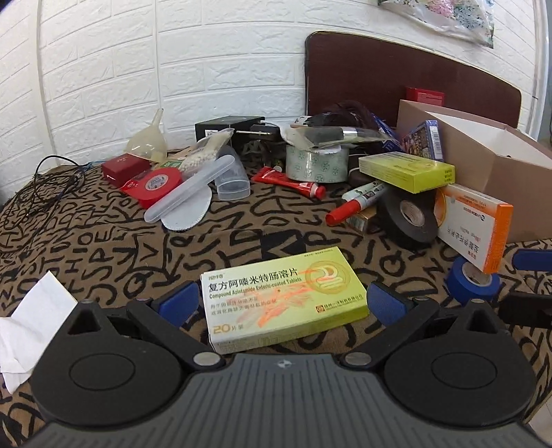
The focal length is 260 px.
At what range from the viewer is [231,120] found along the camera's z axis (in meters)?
0.420

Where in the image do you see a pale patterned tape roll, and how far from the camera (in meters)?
[316,163], 0.277 meters

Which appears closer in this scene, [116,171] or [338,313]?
[338,313]

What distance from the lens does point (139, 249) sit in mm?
231

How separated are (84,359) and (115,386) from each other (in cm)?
1.5

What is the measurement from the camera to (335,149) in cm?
26.9

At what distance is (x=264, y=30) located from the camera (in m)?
0.383

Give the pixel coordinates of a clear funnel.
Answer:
[149, 139]

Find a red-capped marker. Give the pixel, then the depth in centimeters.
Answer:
[355,203], 23.6 centimeters

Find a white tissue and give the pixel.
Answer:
[31, 324]

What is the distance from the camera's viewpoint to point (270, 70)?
17.03 inches

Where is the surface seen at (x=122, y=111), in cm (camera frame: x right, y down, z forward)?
(-32.9, -23.1, 41.6)

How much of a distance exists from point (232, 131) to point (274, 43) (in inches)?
9.03

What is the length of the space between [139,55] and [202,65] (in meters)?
0.133

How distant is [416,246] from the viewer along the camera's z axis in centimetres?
21.9

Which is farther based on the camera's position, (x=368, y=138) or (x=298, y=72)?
(x=298, y=72)

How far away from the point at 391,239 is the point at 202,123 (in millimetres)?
348

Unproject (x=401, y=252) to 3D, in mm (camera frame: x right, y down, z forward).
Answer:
(109, 26, 225)

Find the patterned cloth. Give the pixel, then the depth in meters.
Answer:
(103, 248), 0.230 meters

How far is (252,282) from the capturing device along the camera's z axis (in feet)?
0.594

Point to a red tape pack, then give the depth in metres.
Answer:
(155, 184), 0.297 metres

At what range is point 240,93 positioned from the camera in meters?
0.450

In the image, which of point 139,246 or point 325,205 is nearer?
point 139,246
